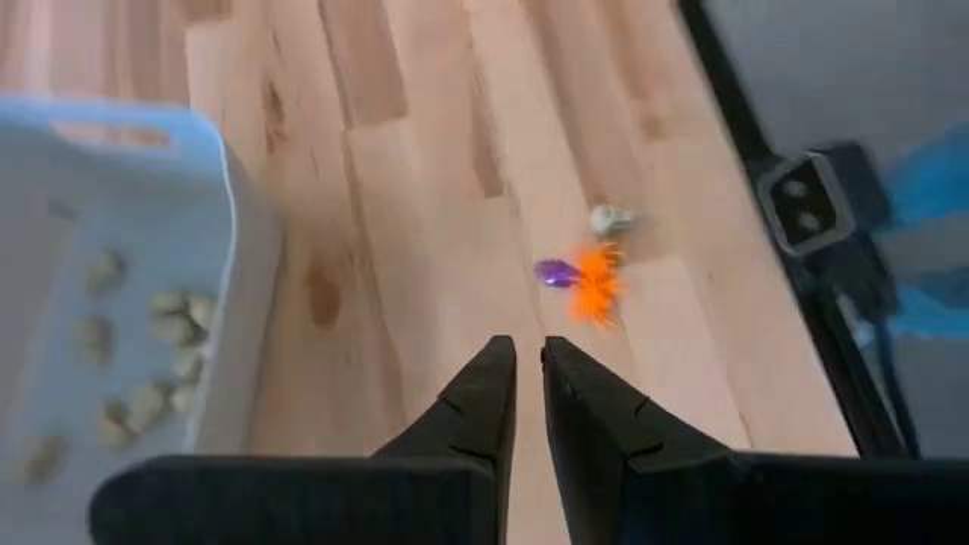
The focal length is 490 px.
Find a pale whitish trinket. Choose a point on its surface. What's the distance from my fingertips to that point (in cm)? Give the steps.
Where the fingertips would meet: at (533, 362), depth ≈ 11.0 cm
Pale whitish trinket: at (610, 220), depth ≈ 26.6 cm
Ahead = object depth − fingertip depth = 26.6 − 11.0 = 15.6 cm
Right of the fingertips ≈ 5.7 cm
Down from the fingertips ≈ -4.9 cm
Total distance = √(ahead² + right² + down²) = √(15.6² + 5.7² + (-4.9)²) = 17.3 cm
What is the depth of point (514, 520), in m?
0.24
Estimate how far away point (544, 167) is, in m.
0.29
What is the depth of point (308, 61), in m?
0.31
